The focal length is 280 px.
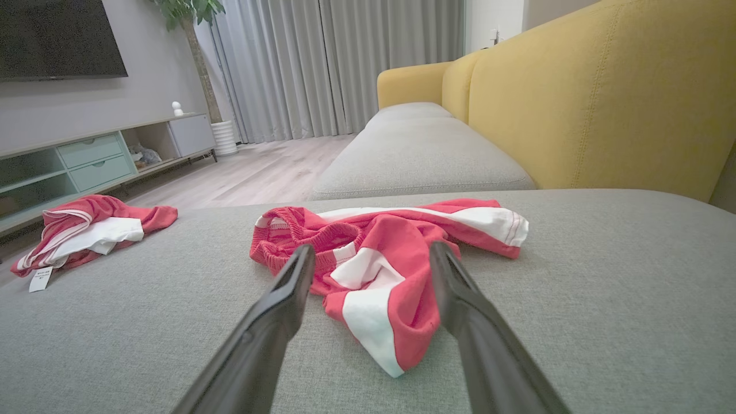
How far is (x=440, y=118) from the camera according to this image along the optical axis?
146.8 centimetres

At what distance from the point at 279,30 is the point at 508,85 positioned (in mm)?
3520

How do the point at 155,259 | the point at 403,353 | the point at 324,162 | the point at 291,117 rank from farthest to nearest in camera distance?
the point at 291,117 → the point at 324,162 → the point at 155,259 → the point at 403,353

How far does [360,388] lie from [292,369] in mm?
54

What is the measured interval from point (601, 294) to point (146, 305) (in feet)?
1.42

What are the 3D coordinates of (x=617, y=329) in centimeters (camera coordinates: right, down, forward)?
(18.5, 7.4, 20.5)

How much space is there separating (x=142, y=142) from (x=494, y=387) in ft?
10.96

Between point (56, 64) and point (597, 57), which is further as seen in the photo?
point (56, 64)

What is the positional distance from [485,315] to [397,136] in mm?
1045

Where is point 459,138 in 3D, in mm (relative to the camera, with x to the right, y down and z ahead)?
(304, -308, 950)

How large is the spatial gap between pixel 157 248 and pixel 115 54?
9.586 ft

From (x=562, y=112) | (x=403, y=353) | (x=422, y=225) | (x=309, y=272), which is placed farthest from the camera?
(x=562, y=112)

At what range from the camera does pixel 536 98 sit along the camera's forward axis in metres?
0.69

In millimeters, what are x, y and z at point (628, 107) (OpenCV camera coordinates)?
(466, -220, 489)

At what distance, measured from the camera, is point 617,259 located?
27.2 cm

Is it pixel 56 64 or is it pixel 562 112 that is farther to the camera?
pixel 56 64

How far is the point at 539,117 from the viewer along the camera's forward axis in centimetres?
68.1

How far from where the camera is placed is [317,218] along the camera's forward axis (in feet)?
1.07

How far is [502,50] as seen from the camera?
1.01 meters

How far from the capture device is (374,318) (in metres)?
0.19

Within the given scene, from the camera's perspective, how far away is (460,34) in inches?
126.06

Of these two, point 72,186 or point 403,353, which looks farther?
point 72,186

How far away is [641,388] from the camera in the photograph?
16.9 cm
